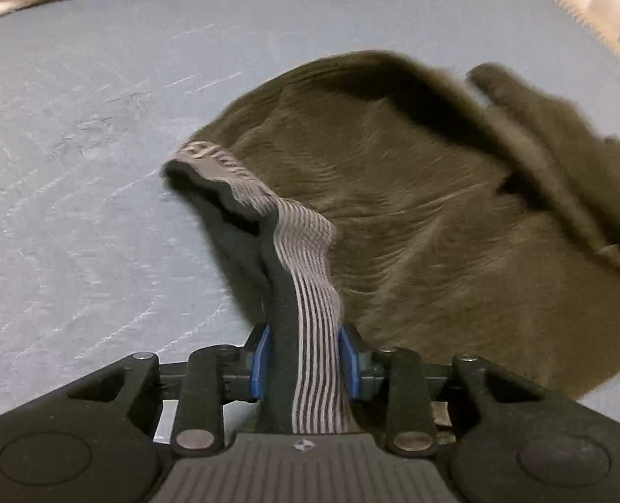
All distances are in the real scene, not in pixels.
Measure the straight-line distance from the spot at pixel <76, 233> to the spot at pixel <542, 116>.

22.0 in.

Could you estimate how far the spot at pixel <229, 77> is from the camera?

16.4 in.

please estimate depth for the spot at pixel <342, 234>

11.5 in.

